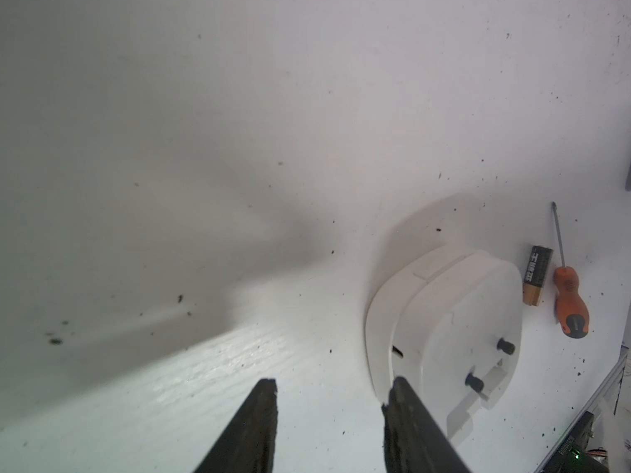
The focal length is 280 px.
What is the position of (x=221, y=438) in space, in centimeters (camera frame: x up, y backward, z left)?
(-4.6, -7.1, 2.3)

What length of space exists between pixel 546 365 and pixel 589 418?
28.3 cm

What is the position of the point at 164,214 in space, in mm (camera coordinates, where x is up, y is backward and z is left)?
(7, -94, 49)

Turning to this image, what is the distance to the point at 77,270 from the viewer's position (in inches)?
3.42

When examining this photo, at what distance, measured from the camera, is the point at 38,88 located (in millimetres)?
76

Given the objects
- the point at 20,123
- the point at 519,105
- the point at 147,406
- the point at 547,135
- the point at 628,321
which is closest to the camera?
the point at 20,123

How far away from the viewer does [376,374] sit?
0.15 meters

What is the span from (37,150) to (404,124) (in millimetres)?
133

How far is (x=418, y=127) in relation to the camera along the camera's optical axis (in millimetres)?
140

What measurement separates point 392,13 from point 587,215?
0.32 metres

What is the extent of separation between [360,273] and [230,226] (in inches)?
2.64

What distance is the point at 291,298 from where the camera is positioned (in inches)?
4.86

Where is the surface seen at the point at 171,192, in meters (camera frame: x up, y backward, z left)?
(0.013, -0.094, 0.046)

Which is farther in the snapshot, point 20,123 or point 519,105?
point 519,105

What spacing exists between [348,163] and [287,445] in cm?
13.1

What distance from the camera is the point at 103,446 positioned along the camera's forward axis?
0.10 m

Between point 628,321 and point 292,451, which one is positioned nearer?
point 292,451

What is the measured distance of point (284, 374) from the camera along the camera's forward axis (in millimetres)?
130

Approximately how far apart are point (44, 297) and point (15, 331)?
0.01 m

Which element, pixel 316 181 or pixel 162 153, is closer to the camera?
pixel 162 153

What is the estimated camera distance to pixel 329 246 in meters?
0.13

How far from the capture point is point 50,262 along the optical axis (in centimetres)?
8.4

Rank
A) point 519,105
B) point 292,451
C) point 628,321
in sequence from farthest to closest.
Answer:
point 628,321, point 519,105, point 292,451
